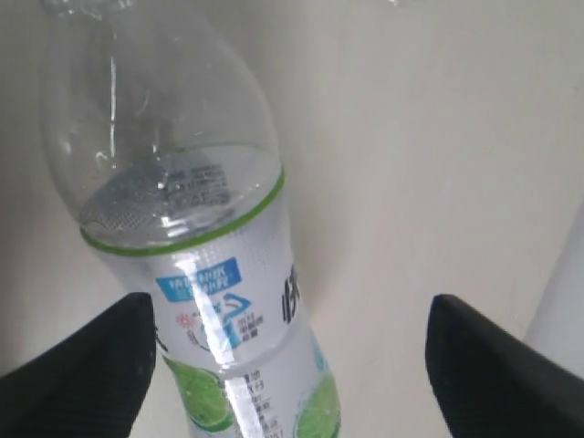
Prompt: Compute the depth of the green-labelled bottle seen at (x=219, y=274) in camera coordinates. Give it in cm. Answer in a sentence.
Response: The distance between the lens and the green-labelled bottle seen at (x=219, y=274) is 13.3 centimeters.

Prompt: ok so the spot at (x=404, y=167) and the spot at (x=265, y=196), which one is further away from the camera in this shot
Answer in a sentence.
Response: Between the spot at (x=404, y=167) and the spot at (x=265, y=196), the more distant from the lens is the spot at (x=404, y=167).

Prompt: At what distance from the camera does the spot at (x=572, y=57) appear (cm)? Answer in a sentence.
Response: The photo places the spot at (x=572, y=57) at a depth of 25.1 centimeters.

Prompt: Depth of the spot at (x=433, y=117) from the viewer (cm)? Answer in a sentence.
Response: The depth of the spot at (x=433, y=117) is 23.0 centimeters.

